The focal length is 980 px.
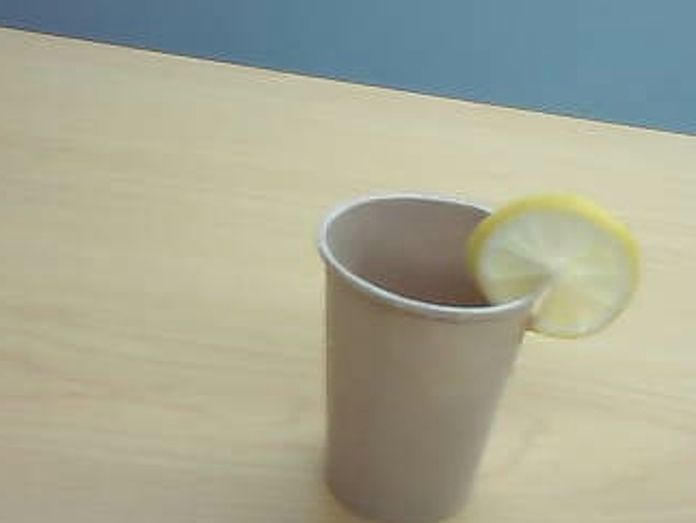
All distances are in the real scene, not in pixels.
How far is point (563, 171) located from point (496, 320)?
358 mm

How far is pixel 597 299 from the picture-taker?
0.30 metres

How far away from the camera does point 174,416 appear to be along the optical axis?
1.249 feet

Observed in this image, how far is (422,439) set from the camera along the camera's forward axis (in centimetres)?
31.4

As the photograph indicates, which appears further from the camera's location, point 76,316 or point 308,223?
point 308,223

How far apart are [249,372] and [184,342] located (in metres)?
0.03

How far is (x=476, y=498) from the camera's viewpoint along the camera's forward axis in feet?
1.16

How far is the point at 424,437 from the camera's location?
1.030 feet

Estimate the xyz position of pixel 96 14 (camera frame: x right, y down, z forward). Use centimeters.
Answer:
(-17.8, -17.8, 73.4)

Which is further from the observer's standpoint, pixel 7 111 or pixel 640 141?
pixel 640 141

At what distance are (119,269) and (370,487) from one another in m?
0.19

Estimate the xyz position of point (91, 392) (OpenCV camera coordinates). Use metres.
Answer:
(-0.095, 0.049, 0.390)

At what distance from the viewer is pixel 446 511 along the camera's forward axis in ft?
1.12

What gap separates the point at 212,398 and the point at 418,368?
4.76 inches

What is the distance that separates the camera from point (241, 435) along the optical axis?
0.37m

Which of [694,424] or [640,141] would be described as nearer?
[694,424]

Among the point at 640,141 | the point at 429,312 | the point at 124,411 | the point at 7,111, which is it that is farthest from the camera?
the point at 640,141

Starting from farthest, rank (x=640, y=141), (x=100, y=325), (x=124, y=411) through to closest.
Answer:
(x=640, y=141), (x=100, y=325), (x=124, y=411)

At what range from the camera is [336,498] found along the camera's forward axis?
1.138 ft

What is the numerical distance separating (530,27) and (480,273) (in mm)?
435

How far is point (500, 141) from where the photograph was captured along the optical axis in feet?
2.17

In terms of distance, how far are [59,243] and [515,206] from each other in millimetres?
264

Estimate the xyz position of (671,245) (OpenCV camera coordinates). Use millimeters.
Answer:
(186, -9, 547)
